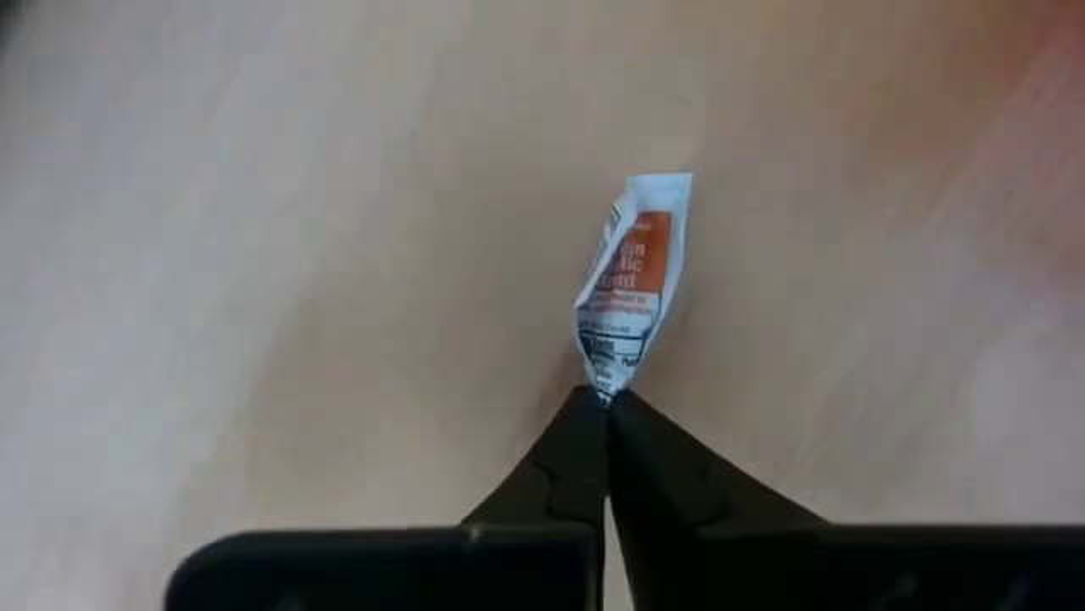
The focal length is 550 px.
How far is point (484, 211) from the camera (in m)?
0.10
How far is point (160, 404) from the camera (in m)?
0.10
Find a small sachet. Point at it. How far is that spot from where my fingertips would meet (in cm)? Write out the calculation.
Where the fingertips would meet: at (597, 407), depth ≈ 11.0 cm
Small sachet: at (633, 263), depth ≈ 9.8 cm
Ahead = object depth - fingertip depth = 9.8 - 11.0 = -1.2 cm
Right of the fingertips ≈ 0.5 cm
Down from the fingertips ≈ -2.7 cm
Total distance = √(ahead² + right² + down²) = √((-1.2)² + 0.5² + (-2.7)²) = 3.0 cm
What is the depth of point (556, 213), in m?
0.10
